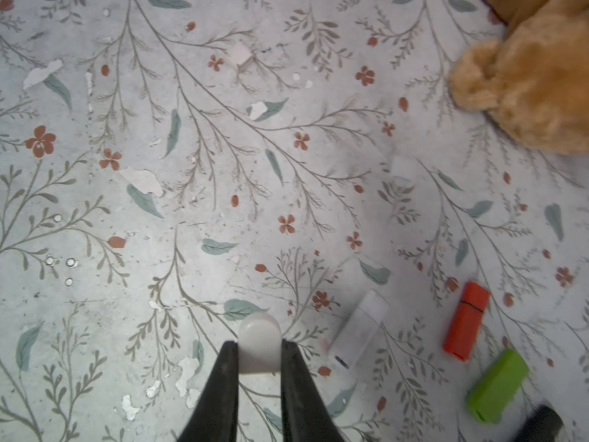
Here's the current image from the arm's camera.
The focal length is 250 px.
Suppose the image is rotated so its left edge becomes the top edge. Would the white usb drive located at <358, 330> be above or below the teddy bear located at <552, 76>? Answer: above
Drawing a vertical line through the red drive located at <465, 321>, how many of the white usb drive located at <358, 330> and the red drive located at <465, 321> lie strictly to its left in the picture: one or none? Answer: one
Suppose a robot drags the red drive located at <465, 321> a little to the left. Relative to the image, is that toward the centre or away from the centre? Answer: toward the centre
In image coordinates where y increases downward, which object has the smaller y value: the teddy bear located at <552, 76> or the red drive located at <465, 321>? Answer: the teddy bear
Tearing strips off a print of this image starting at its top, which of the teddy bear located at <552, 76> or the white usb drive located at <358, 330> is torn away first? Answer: the teddy bear
